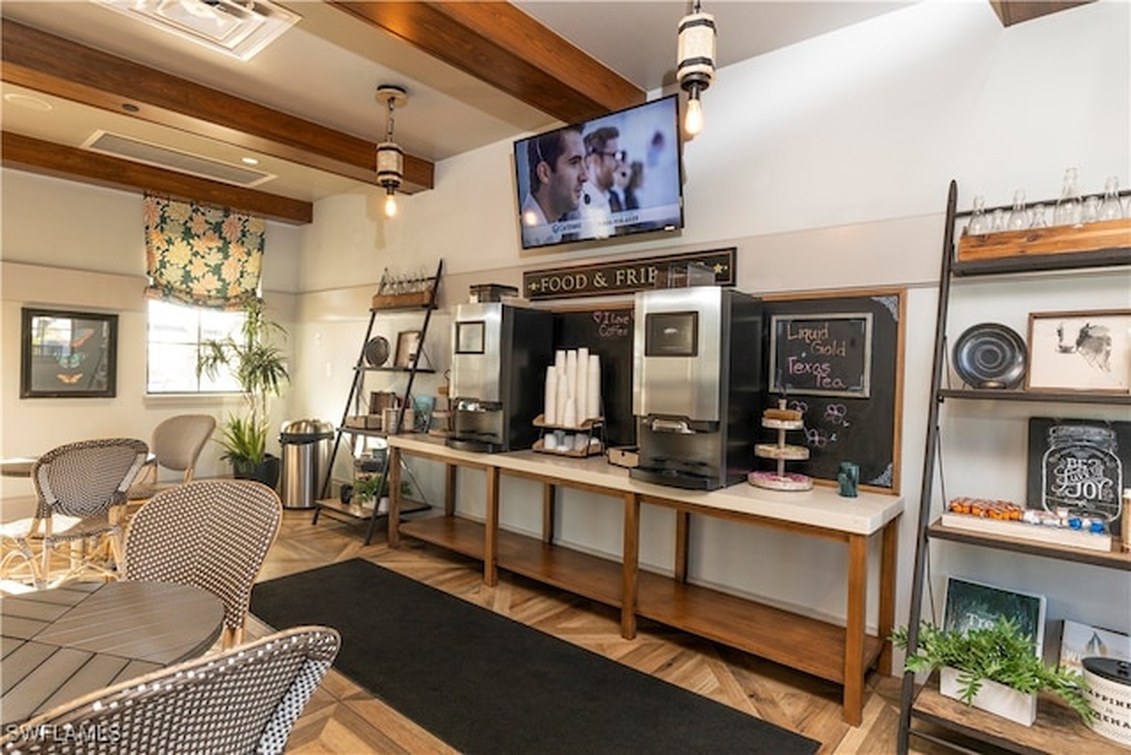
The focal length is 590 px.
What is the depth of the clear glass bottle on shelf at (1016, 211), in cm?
223.6
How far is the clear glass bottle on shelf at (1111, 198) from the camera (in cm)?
206.9
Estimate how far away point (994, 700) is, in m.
1.973
